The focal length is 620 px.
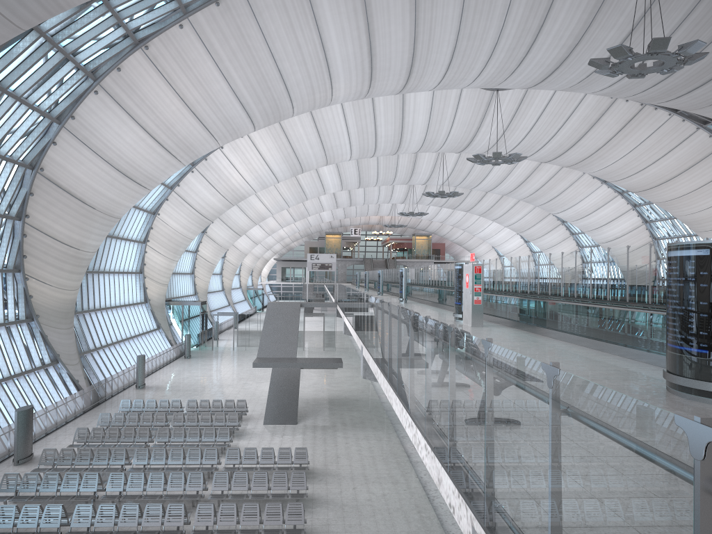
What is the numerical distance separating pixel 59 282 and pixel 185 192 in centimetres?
1637

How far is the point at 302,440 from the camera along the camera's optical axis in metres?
23.9

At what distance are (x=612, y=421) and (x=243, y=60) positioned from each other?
1033 inches

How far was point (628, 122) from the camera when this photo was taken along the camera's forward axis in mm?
44235

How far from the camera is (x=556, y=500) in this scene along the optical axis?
243 centimetres

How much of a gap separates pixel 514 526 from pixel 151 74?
25.4 meters

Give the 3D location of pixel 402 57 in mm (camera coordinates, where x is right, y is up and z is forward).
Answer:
(2137, 9688, 28494)

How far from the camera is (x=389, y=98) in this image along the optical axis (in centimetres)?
4229

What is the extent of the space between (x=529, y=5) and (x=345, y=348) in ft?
114

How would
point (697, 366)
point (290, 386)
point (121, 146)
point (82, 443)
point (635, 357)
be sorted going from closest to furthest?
point (697, 366)
point (635, 357)
point (82, 443)
point (121, 146)
point (290, 386)

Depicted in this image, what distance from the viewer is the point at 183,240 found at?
47.7 m

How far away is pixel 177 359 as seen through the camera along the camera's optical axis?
46.4 m

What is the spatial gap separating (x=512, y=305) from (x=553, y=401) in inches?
631

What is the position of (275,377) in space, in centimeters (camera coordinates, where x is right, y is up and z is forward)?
(-394, -541, 3027)

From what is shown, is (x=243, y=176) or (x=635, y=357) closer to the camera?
(x=635, y=357)

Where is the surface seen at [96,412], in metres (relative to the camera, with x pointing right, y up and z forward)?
(-11.89, -6.67, 28.23)

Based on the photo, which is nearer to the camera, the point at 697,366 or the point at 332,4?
the point at 697,366

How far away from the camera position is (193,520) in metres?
16.0

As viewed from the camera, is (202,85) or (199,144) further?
(199,144)

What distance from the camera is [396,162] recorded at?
2479 inches

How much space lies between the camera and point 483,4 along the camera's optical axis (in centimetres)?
2589

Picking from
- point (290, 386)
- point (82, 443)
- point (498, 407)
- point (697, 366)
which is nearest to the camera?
point (498, 407)

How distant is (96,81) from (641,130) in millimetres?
37210
